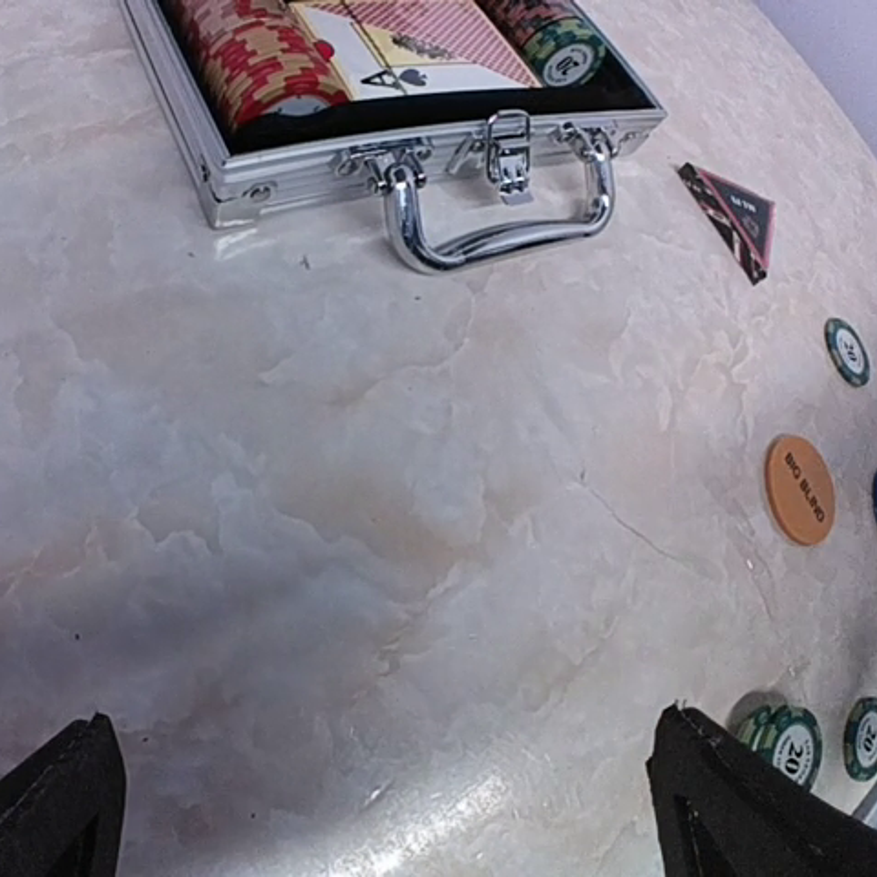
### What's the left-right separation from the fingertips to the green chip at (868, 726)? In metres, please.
0.224 metres to the right, approximately.

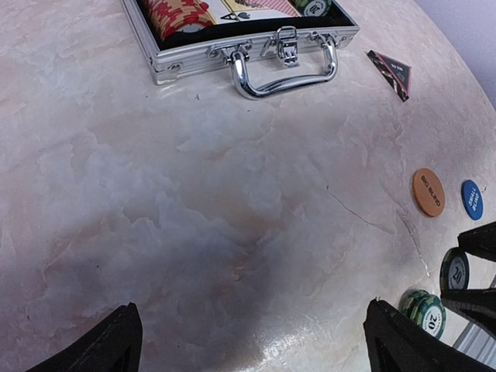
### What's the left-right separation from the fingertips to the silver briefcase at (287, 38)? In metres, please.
0.030 metres to the right, approximately.

